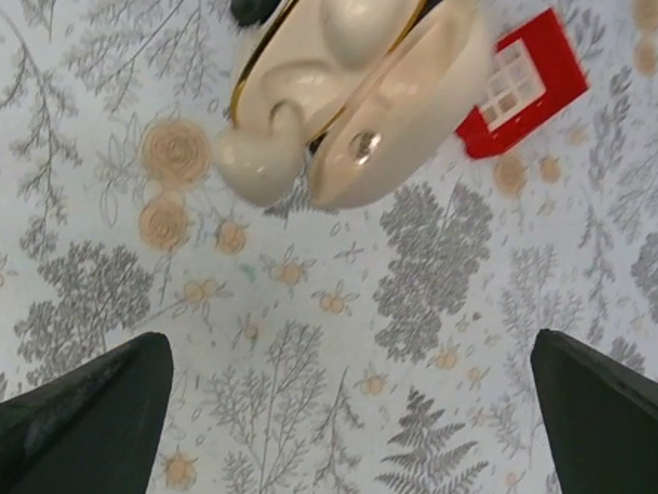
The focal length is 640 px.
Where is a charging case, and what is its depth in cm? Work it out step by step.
Position in the image: (359, 74)
Edge pixels: (271, 18), (433, 151)
Size in the image = sqrt((433 - 271)^2 + (151 - 18)^2) = 210 px
Actual size: about 4.2 cm
Depth = focal length * actual size / size in the image = 640 * 4.2 / 210 = 12.8 cm
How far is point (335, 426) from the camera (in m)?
0.41
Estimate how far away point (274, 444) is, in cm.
39.6
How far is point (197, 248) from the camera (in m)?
0.37
